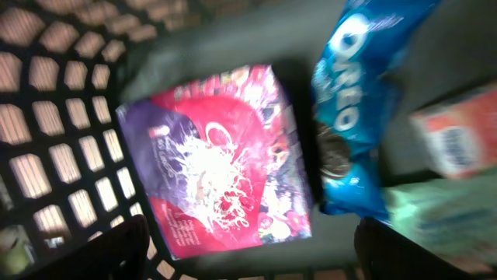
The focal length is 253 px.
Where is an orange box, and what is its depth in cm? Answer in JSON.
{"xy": [458, 140], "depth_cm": 17.6}
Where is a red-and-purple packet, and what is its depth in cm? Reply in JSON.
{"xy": [221, 159], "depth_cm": 16.8}
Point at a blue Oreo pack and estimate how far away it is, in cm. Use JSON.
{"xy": [353, 102], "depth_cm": 17.6}
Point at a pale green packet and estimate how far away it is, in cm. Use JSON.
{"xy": [435, 218], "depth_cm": 18.8}
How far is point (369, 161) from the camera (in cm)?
18.4
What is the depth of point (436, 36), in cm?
18.4
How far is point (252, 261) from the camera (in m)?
0.247
